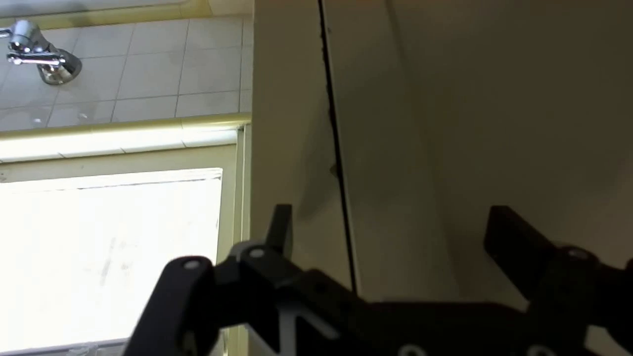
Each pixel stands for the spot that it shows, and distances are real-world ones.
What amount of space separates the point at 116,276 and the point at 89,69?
1.267ft

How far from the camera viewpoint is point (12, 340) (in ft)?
1.617

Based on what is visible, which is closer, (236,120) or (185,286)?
(185,286)

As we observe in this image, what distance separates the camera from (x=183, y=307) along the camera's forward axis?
0.090 m

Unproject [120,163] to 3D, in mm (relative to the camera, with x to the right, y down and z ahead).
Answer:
(-336, -27, 613)

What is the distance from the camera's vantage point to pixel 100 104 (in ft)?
2.054

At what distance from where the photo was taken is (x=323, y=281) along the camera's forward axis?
0.095 m

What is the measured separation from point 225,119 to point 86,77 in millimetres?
285

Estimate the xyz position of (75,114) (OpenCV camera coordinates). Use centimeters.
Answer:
(-41.3, -10.9, 61.5)

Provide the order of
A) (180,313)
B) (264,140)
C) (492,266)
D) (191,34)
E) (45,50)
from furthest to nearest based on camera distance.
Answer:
(191,34)
(45,50)
(264,140)
(492,266)
(180,313)

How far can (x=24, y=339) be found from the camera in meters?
0.495

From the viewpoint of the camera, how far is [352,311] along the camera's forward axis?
0.083 m

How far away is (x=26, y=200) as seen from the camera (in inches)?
23.51

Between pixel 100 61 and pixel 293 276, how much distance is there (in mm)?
744

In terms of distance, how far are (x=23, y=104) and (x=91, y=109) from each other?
0.120 metres

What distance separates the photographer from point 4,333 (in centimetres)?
49.9

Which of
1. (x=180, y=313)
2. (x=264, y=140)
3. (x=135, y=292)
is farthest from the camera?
(x=135, y=292)

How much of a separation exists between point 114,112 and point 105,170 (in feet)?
0.324

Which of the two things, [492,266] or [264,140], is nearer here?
[492,266]

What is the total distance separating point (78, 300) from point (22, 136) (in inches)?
11.07

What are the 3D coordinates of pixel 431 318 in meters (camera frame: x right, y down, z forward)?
(0.028, 0.035, 0.090)

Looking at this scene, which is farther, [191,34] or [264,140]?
[191,34]

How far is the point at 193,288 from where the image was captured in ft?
0.320
